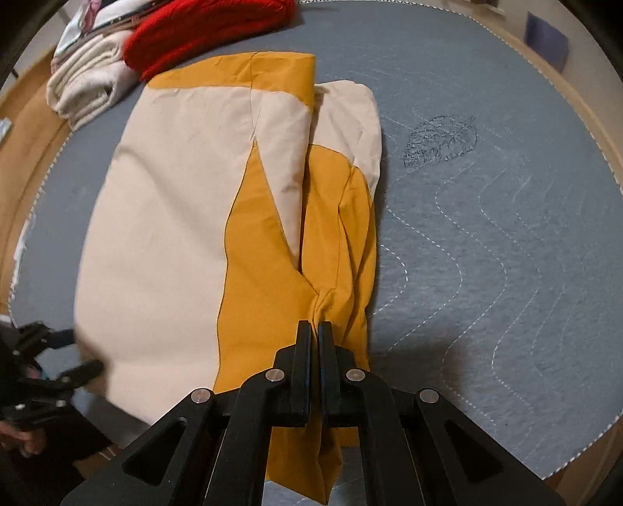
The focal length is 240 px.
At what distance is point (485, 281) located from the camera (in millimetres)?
162

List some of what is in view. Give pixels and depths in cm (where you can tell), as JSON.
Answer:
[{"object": "grey quilted mattress", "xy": [506, 234], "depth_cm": 17.0}, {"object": "cream-and-mustard garment", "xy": [203, 218]}]

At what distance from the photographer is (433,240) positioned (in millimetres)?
180

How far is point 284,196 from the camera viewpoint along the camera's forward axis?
14.0 cm

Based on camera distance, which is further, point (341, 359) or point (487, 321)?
point (487, 321)

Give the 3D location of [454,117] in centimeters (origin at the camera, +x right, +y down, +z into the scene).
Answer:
(18.3, -18.7, 22.5)

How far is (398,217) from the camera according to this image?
0.191 metres

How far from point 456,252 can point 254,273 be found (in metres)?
0.158

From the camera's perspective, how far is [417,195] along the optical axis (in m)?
0.196

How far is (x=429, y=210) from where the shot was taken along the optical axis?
0.621ft

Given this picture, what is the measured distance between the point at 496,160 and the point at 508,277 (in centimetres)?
14.2

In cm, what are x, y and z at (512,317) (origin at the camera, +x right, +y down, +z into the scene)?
(17.0, 4.7, 14.7)

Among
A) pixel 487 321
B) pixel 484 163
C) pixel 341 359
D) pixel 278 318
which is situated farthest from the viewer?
pixel 484 163

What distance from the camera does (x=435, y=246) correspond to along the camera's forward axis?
178 millimetres

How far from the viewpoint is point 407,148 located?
8.48 inches

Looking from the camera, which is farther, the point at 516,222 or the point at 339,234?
the point at 516,222

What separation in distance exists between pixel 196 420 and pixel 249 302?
7.8 cm

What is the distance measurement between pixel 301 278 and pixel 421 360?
0.360 ft
